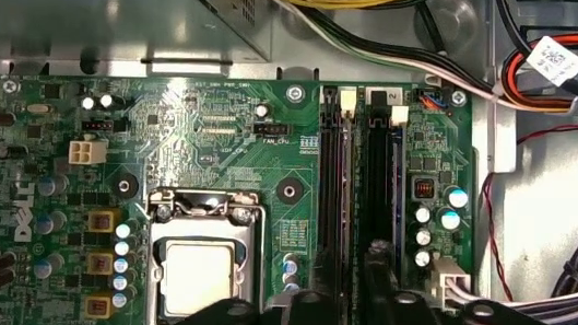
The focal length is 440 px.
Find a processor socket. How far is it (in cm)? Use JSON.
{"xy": [199, 268], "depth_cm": 18.6}
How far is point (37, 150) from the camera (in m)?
0.198
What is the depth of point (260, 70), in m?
0.204
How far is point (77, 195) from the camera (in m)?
0.195
